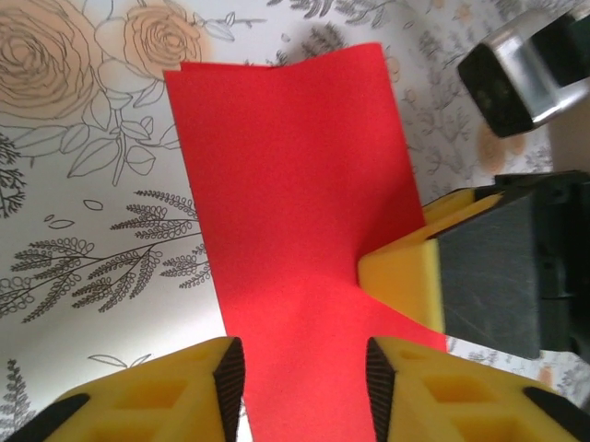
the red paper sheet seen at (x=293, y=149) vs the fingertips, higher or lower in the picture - higher
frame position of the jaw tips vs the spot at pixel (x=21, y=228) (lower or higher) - lower
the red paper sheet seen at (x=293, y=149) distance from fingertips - 8.3 centimetres
